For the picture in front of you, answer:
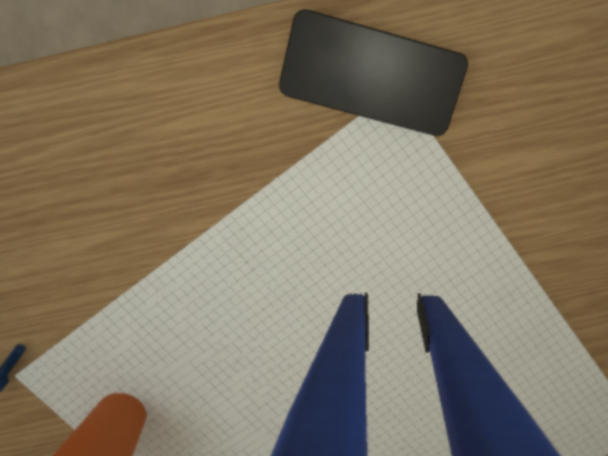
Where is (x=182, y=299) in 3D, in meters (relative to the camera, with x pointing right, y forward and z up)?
(-0.111, 0.491, -0.065)

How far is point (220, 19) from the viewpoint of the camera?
0.403m

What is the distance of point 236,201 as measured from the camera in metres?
0.456

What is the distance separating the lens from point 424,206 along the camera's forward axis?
0.443m

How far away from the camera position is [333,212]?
45.1 centimetres

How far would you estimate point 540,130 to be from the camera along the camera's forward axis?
1.359ft

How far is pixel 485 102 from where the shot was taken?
1.343 feet

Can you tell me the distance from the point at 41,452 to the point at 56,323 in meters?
0.152

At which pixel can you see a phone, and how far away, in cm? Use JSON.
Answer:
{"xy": [371, 73], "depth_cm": 39.9}

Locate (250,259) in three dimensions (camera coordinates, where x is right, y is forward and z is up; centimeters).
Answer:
(-4.8, 47.2, -2.8)

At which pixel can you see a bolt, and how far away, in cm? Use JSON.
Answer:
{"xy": [2, 375], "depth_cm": 51.7}

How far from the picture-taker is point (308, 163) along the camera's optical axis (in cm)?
43.7

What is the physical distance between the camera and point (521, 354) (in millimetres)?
489
